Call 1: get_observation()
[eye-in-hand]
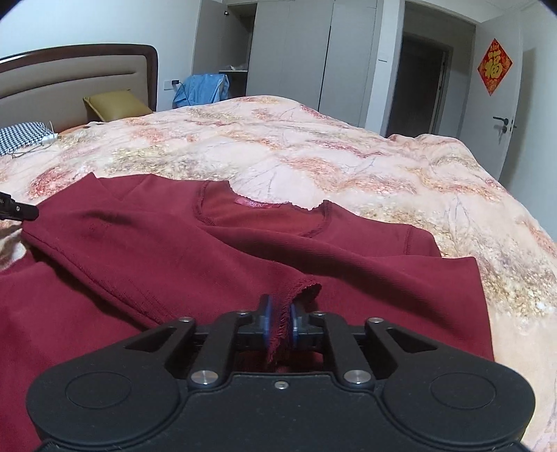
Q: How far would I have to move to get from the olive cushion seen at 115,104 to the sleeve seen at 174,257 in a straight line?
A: 162.3 cm
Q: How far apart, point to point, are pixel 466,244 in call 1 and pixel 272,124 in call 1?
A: 84.9 cm
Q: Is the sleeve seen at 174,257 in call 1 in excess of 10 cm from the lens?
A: Yes
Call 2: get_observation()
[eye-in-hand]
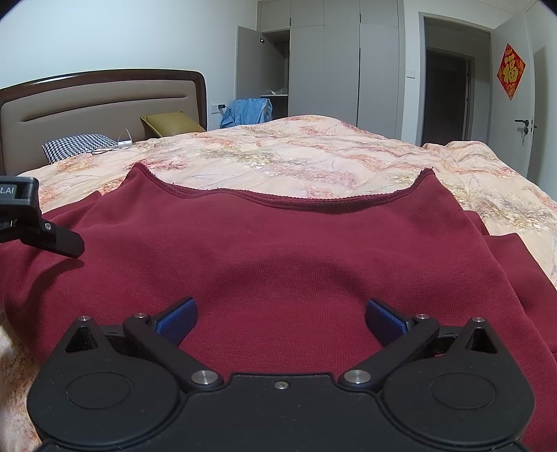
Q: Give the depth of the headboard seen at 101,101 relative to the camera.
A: 118.2 cm
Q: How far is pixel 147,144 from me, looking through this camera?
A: 85.4 cm
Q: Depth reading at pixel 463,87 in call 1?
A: 242.5 cm
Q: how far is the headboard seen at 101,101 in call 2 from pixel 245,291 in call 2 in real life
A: 178.5 cm
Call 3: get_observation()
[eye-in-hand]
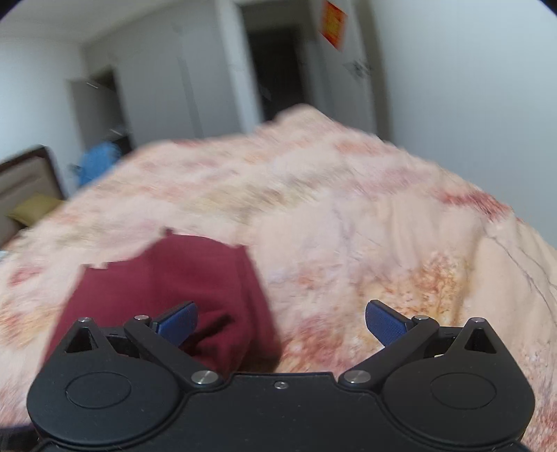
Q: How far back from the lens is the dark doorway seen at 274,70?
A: 352.9 cm
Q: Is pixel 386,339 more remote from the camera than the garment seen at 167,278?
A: No
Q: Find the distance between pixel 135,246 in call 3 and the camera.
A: 43.4 cm
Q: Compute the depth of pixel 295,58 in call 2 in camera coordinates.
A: 249.1 cm
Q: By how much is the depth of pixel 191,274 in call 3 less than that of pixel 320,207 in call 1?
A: 7.7 cm
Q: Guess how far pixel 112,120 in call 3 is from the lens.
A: 264.0 cm
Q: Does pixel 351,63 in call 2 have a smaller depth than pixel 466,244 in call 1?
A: No
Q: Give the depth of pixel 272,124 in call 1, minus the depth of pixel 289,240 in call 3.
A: 61.1 cm
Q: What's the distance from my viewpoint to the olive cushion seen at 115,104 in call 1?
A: 119.8 cm
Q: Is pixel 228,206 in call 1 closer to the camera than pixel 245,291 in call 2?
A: No
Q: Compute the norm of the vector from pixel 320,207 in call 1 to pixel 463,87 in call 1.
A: 378.7 cm
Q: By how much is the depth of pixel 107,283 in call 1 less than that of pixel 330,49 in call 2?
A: 211.0 cm
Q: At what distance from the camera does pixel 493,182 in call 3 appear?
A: 112.9 cm
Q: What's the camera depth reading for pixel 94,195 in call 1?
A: 27.0 cm
